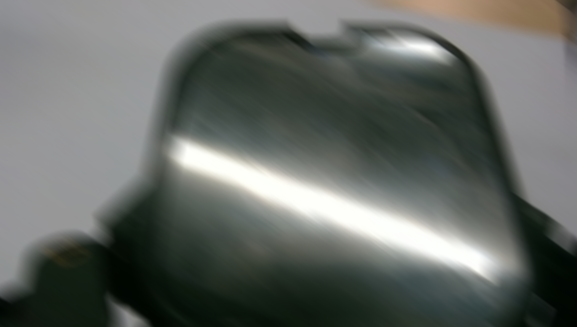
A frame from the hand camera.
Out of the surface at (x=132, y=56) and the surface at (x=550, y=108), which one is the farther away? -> The surface at (x=132, y=56).
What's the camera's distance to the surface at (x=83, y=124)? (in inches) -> 7.6 inches.
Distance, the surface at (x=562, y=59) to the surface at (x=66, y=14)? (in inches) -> 15.1 inches.
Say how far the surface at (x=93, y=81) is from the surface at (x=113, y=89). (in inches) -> 0.8 inches.
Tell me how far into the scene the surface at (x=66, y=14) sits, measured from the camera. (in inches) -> 10.0 inches.
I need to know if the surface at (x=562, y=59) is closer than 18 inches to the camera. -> Yes.
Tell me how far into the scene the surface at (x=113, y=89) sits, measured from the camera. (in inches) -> 8.1 inches.
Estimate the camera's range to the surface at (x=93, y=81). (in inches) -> 8.3 inches.
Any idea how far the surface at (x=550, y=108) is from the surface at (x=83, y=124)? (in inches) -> 11.5 inches.
